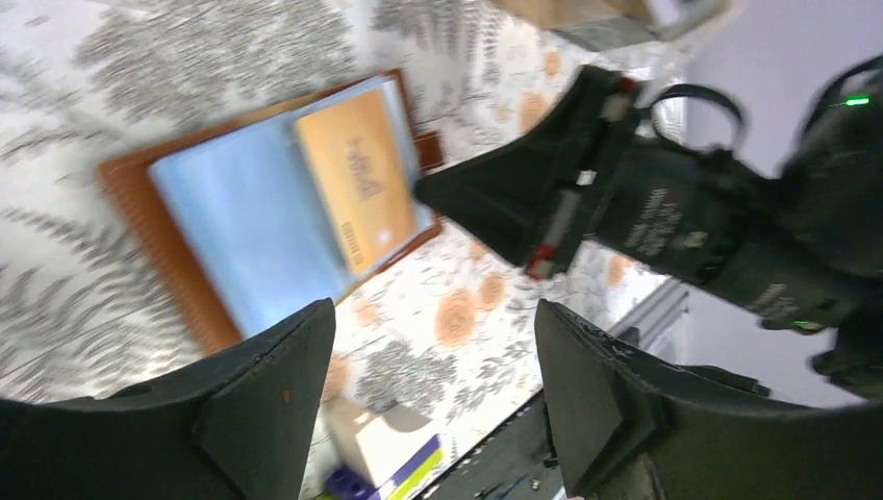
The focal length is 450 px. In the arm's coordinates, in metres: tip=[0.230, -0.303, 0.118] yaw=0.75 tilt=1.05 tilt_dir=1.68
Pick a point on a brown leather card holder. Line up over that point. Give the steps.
Brown leather card holder: at (124, 176)
Spot straight below the gripper: (296, 279)
Gap right in the image ≈ -0.067 m
Gap up in the image ≈ 0.046 m
Image right, in the arm's axes = (cos(yaw), sin(yaw)) = (cos(0.75), sin(0.75)) = (0.732, 0.682)
Image up, in the arm's axes = (-sin(yaw), cos(yaw)) = (-0.682, 0.732)
Move = gap right × image right + gap up × image up = -0.067 × (0.732, 0.682) + 0.046 × (-0.682, 0.732) = (-0.080, -0.012) m
Target = tip + move = (0.230, -0.303) + (-0.080, -0.012) = (0.150, -0.315) m
Length of the move = √((-0.080)² + (-0.012)²) = 0.081 m
Lined up before the move (within 0.02 m)? 0.081 ≥ 0.02, so no
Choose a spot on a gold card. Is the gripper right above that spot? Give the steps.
Gold card: at (348, 140)
Spot straight below the gripper: (296, 279)
Gap right in the image ≈ 0.028 m
Gap up in the image ≈ 0.068 m
Image right, in the arm's axes = (cos(yaw), sin(yaw)) = (cos(0.75), sin(0.75)) = (0.732, 0.682)
Image up, in the arm's axes = (-sin(yaw), cos(yaw)) = (-0.682, 0.732)
Move = gap right × image right + gap up × image up = 0.028 × (0.732, 0.682) + 0.068 × (-0.682, 0.732) = (-0.026, 0.069) m
Target = tip + move = (0.230, -0.303) + (-0.026, 0.069) = (0.204, -0.234) m
Length of the move = √((-0.026)² + 0.069²) = 0.074 m
Lined up (within 0.02 m)? 0.074 ≥ 0.02, so no
